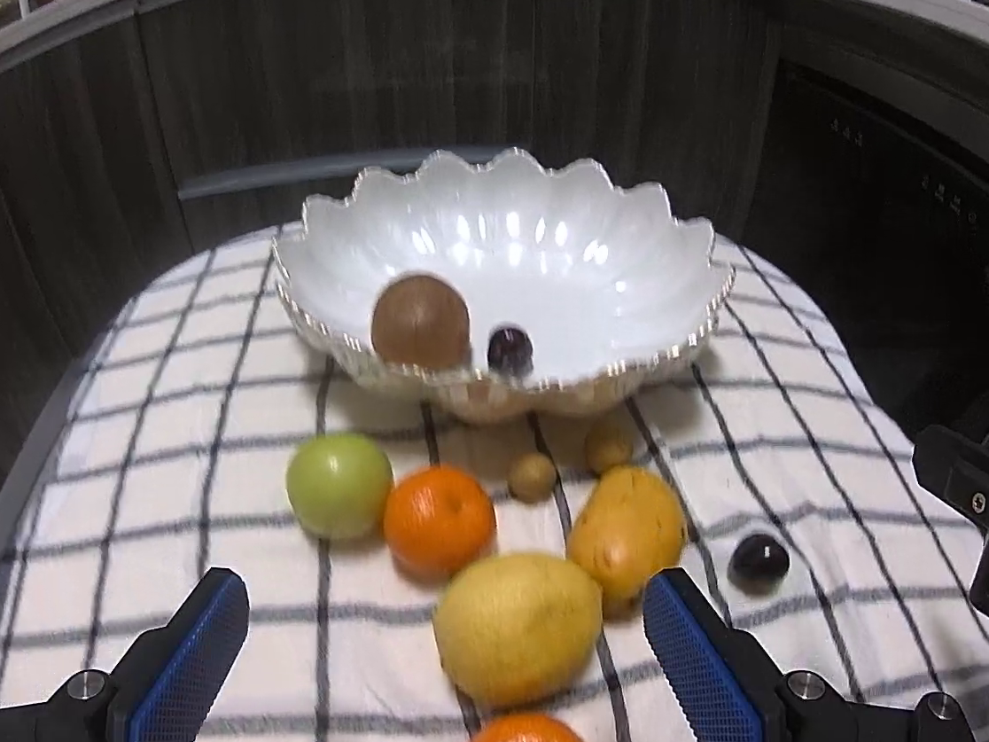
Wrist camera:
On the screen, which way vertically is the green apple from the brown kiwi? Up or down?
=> Down
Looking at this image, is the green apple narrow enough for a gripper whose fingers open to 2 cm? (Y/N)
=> N
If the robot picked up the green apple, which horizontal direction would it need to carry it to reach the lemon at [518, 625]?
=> Right
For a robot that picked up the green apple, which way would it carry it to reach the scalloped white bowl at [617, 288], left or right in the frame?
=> Right
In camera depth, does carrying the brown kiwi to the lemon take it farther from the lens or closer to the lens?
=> Closer
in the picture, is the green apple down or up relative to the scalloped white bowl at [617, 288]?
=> Down
